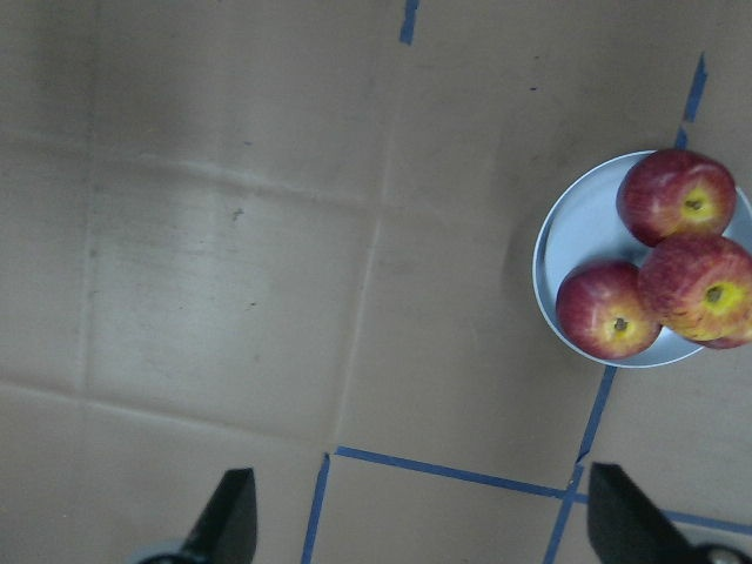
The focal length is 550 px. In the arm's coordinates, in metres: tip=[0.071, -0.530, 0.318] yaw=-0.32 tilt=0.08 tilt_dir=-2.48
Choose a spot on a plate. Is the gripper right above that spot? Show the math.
Plate: pixel (583, 228)
Where the gripper would land: (411, 285)
Error right in the picture ≈ 0.144 m
Error up in the picture ≈ 0.048 m
Picture right, in the arm's axes = (cos(yaw), sin(yaw)) = (cos(-0.32), sin(-0.32)) = (0.949, -0.315)
Picture up, in the arm's axes = (-sin(yaw), cos(yaw)) = (0.315, 0.949)
Move = error right × picture right + error up × picture up = 0.144 × (0.949, -0.315) + 0.048 × (0.315, 0.949) = (0.152, 0.000) m
New position = tip + move = (0.071, -0.530) + (0.152, 0.000) = (0.223, -0.530) m
Distance to move = √(0.152² + 0.000²) = 0.152 m
Lined up (within 0.02 m)? 0.152 ≥ 0.02, so no
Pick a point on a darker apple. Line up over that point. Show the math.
Darker apple: pixel (696, 276)
Where the gripper would land: (411, 285)
Error right in the picture ≈ 0.180 m
Error up in the picture ≈ 0.025 m
Picture right, in the arm's axes = (cos(yaw), sin(yaw)) = (cos(-0.32), sin(-0.32)) = (0.949, -0.315)
Picture up, in the arm's axes = (-sin(yaw), cos(yaw)) = (0.315, 0.949)
Move = error right × picture right + error up × picture up = 0.180 × (0.949, -0.315) + 0.025 × (0.315, 0.949) = (0.179, -0.033) m
New position = tip + move = (0.071, -0.530) + (0.179, -0.033) = (0.250, -0.563) m
Distance to move = √(0.179² + (-0.033)²) = 0.182 m
Already lined up (within 0.02 m)? 0.182 ≥ 0.02, so no
